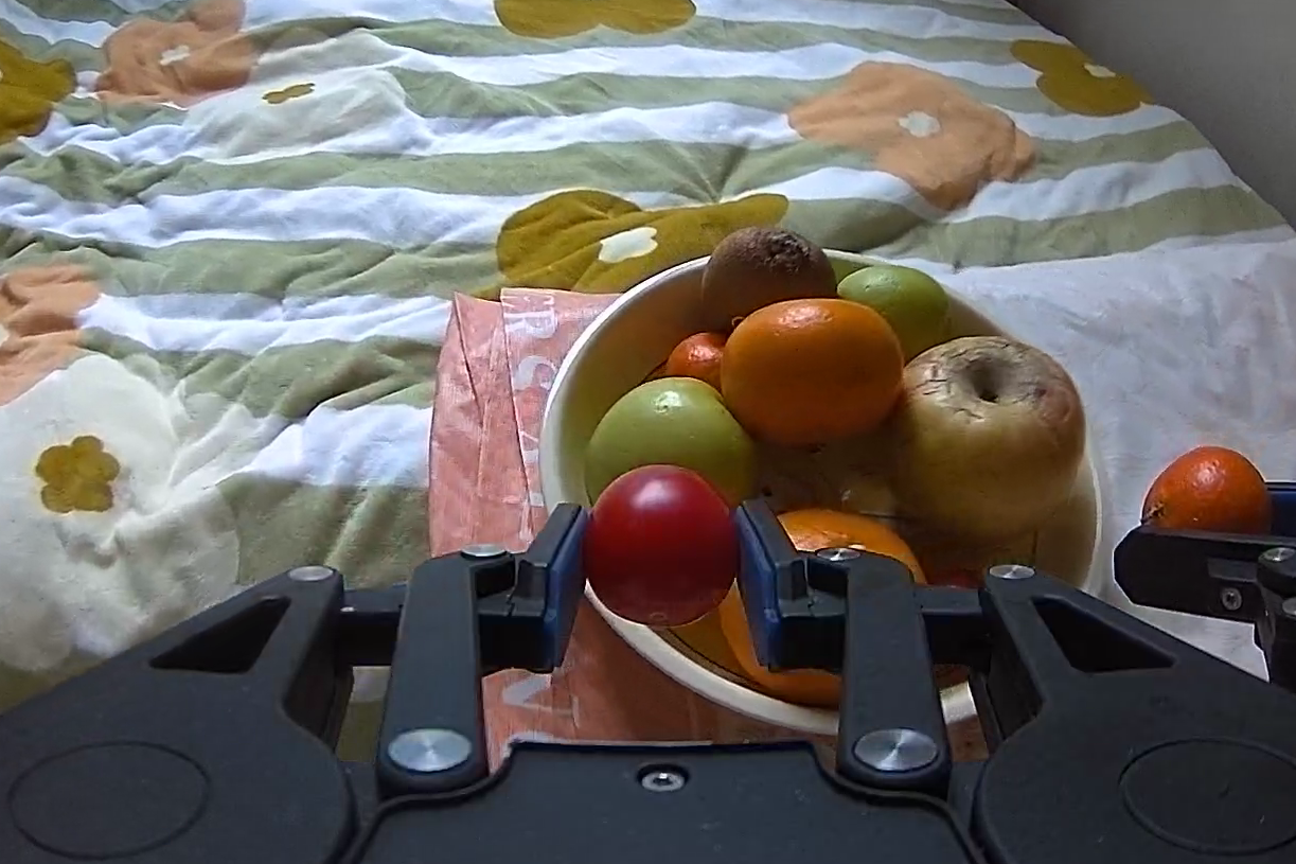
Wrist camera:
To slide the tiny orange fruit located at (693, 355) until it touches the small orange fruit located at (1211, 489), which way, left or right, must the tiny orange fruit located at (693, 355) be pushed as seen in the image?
right
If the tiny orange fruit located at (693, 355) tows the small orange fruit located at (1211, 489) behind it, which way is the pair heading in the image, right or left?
left
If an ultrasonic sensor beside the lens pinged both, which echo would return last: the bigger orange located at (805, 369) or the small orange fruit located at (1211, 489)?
the bigger orange
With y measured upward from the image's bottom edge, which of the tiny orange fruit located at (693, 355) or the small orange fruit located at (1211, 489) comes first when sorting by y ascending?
the small orange fruit
